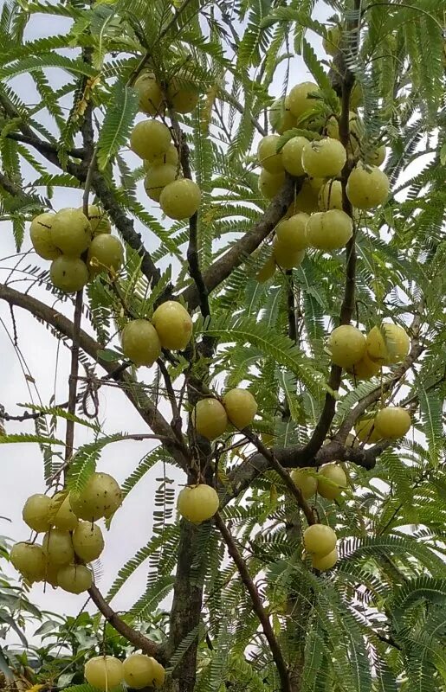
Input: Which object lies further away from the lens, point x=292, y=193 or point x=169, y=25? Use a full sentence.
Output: Depth comparison of point x=292, y=193 and point x=169, y=25: the farther is point x=292, y=193.
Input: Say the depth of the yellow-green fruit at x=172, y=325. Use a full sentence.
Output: The yellow-green fruit at x=172, y=325 lies at roughly 80.9 cm from the camera.
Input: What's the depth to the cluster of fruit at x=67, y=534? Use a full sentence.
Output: Relative to the camera, the cluster of fruit at x=67, y=534 sits at a depth of 87.7 cm.
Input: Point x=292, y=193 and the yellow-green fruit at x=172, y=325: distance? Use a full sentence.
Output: Taking depth into account, point x=292, y=193 and the yellow-green fruit at x=172, y=325 are 21.4 cm apart.
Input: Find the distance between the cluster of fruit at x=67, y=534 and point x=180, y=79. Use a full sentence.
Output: The estimated distance from point x=180, y=79 to the cluster of fruit at x=67, y=534 is 37.4 cm.
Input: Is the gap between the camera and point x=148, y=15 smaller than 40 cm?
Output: no
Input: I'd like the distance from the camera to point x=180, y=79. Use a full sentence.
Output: Seen from the camera, point x=180, y=79 lies at a depth of 85.8 cm.
